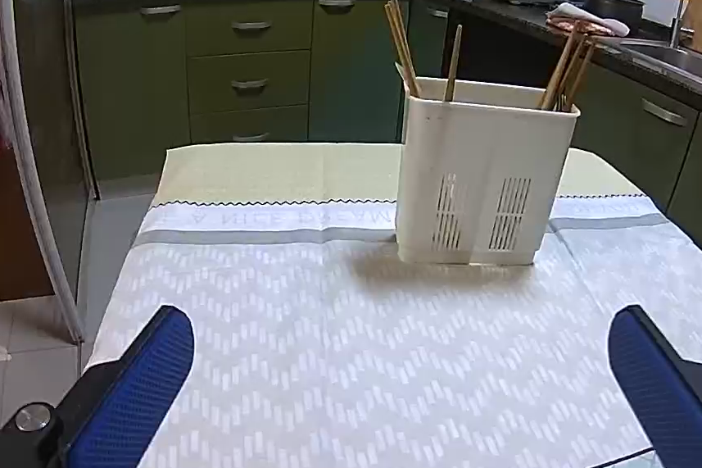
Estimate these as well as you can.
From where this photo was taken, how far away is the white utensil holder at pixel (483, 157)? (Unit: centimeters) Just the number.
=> 40.9
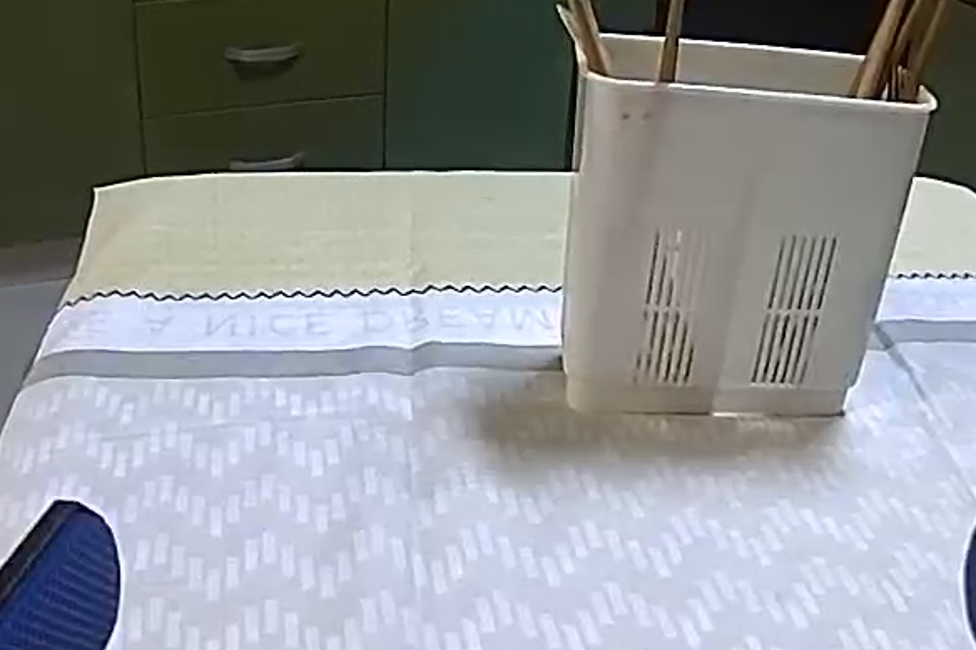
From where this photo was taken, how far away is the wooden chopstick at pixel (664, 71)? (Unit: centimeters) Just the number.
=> 39.8
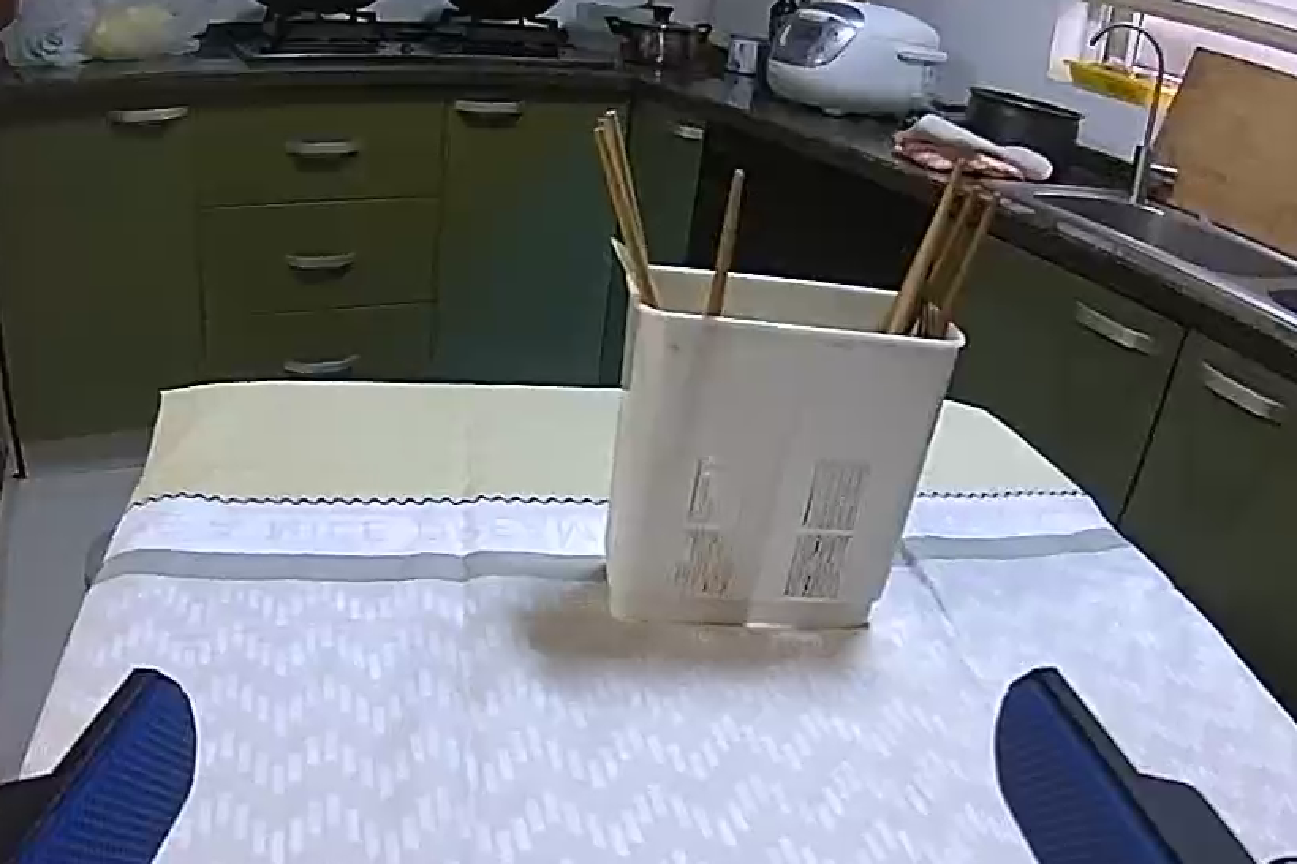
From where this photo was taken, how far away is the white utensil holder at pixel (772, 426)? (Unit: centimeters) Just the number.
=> 41.0
